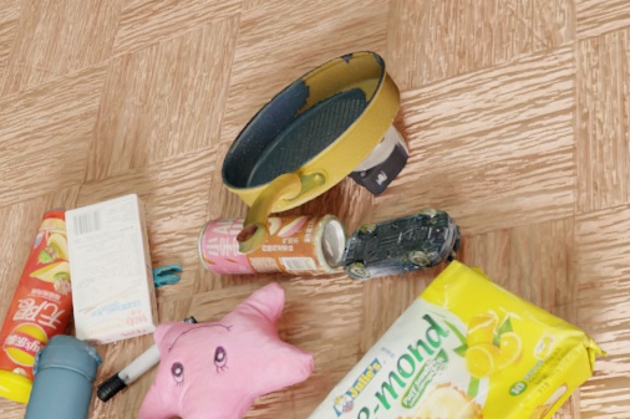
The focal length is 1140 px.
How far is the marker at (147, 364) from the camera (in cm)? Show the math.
Edge pixels: (97, 397), (197, 321)
Physical size across the view ≈ 12.9 cm
Size in the image = √((197 − 97)² + (397 − 321)²) = 126 px
Depth = focal length × physical size / size in the image = 1140 × 12.9 / 126 = 116.7 cm
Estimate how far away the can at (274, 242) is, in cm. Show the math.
Edge pixels: (197, 248), (345, 244)
Physical size across the view ≈ 14.7 cm
Size in the image = √((345 − 197)² + (248 − 244)²) = 148 px
Depth = focal length × physical size / size in the image = 1140 × 14.7 / 148 = 113.2 cm
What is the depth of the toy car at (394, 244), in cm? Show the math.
Edge pixels: (341, 261), (460, 231)
Physical size across the view ≈ 11.3 cm
Size in the image = √((460 − 341)² + (261 − 231)²) = 123 px
Depth = focal length × physical size / size in the image = 1140 × 11.3 / 123 = 104.7 cm
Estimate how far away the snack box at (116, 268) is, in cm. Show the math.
Edge pixels: (100, 202), (117, 341)
Physical size across the view ≈ 15.1 cm
Size in the image = √((117 − 100)² + (341 − 202)²) = 140 px
Depth = focal length × physical size / size in the image = 1140 × 15.1 / 140 = 123.0 cm
